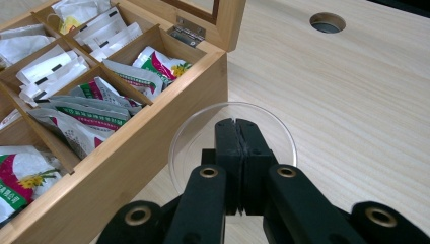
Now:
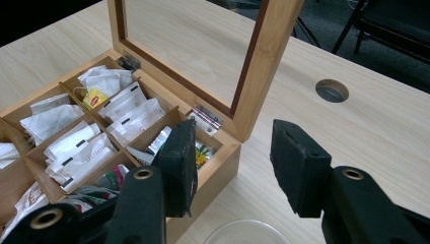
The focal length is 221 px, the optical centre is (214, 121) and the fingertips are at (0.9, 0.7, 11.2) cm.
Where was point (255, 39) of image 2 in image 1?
out of view
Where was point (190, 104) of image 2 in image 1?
[172, 21]
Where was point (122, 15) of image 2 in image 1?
out of view
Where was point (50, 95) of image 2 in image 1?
[22, 24]
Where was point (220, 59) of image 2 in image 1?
out of view
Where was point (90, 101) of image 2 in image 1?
[67, 31]
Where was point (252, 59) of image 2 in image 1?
out of view
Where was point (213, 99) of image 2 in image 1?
[194, 8]
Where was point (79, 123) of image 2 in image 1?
[54, 47]
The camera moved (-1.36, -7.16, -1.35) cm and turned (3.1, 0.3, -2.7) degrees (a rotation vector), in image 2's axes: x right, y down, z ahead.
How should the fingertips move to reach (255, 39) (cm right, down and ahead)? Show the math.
In image 1: out of view, so can't triangulate
Depth ≈ 15.9 cm
Right of the camera = (x - centre x) · depth / focal length = (255 - 214) · 15.9 / 221 = 2.9 cm
Down from the camera = (y - centre y) · depth / focal length = (39 - 121) · 15.9 / 221 = -5.9 cm
From the fingertips = (right, down, depth) - fingertips = (2.9, -5.9, 15.9) - (0.9, 0.7, 11.2) = (2.0, -6.6, 4.7) cm
Between the fingers? no
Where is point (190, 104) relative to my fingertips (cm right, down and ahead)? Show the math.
In image 1: (172, 21)
Lens distortion: small
Without the rotation = (172, 21) rotated by (-3.1, -0.3, 2.7) degrees = (176, 33)
Shift in y = 33 - 104 = -71 px
Pixels from centre = 33 - 121 = -88 px
Depth = (focal length · move down - pixels from centre · move ahead) / shift = (221 · (-7.16) - (-88) · (-1.35)) / (-71) = (-1582.36 - 118.8) / (-71) = -1701.16 / (-71) = 24.0 cm
Right of the camera = (x - centre x) · depth / focal length = (190 - 214) · 24.0 / 221 = -2.6 cm
Down from the camera = (y - centre y) · depth / focal length = (104 - 121) · 24.0 / 221 = -1.8 cm
From the fingertips = (right, down, depth) - fingertips = (-2.6, -1.8, 24.0) - (0.9, 0.7, 11.2) = (-3.5, -2.5, 12.8) cm
Between the fingers? no
